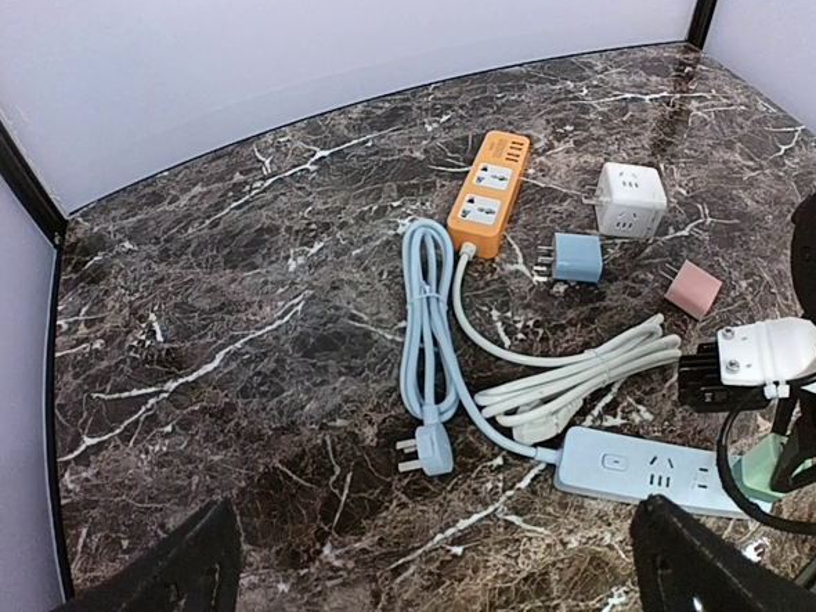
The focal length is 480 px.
Prompt: With only leftward moves allowed in the camera's view, which of the pink block at pixel x=693, y=292 or the orange power strip should be moved to close the gap between them?
(A) the orange power strip
(B) the pink block
Response: B

Prompt: If a robot asked for the rightmost of the pink block at pixel x=693, y=292 and the orange power strip picked the pink block at pixel x=693, y=292, did it make a mistake?
(A) no
(B) yes
Response: A

